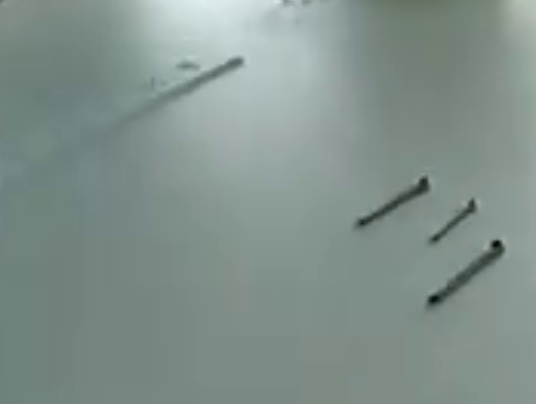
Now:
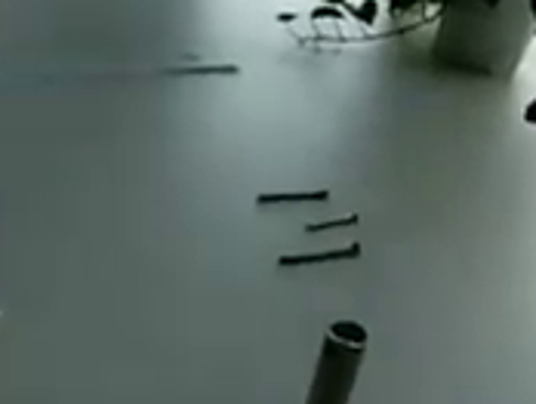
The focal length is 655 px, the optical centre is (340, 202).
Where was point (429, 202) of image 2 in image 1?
[528, 144]
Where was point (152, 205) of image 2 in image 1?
[245, 285]
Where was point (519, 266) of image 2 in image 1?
out of view
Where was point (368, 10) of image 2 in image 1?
out of view
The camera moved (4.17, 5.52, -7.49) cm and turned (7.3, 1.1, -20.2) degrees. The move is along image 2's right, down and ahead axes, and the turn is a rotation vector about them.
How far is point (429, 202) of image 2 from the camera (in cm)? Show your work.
In image 1: (528, 144)
Lens distortion: too large to triangulate
Estimated depth ≈ 46.9 cm
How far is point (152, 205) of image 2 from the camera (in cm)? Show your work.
In image 1: (245, 285)
Lens distortion: too large to triangulate
Estimated depth ≈ 36.6 cm
